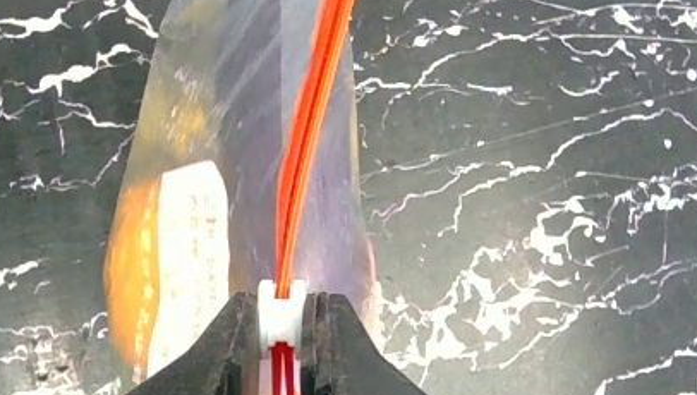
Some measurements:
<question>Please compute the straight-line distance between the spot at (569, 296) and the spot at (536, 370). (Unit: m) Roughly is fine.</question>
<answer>0.05 metres</answer>
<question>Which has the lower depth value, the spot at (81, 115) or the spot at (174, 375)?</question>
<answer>the spot at (174, 375)</answer>
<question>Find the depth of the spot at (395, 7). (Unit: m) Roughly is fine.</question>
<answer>0.44 metres</answer>
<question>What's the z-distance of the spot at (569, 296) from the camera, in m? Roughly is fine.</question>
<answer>0.43 metres</answer>
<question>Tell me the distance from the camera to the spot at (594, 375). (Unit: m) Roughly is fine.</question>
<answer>0.42 metres</answer>
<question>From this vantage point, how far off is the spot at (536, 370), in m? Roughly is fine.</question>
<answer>0.41 metres</answer>
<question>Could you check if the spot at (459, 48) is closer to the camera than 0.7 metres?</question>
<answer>yes</answer>
